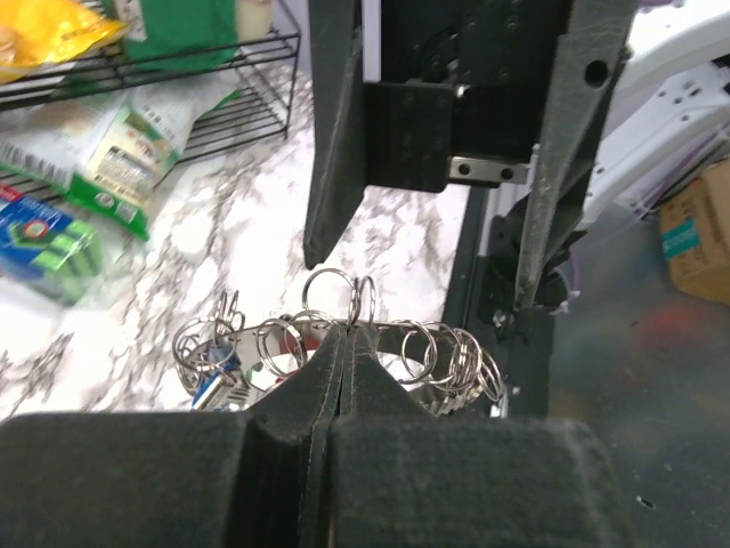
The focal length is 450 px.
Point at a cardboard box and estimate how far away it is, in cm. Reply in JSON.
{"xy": [696, 217], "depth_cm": 72.0}
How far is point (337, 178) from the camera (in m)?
0.17
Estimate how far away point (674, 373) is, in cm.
64.9
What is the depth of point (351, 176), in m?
0.19
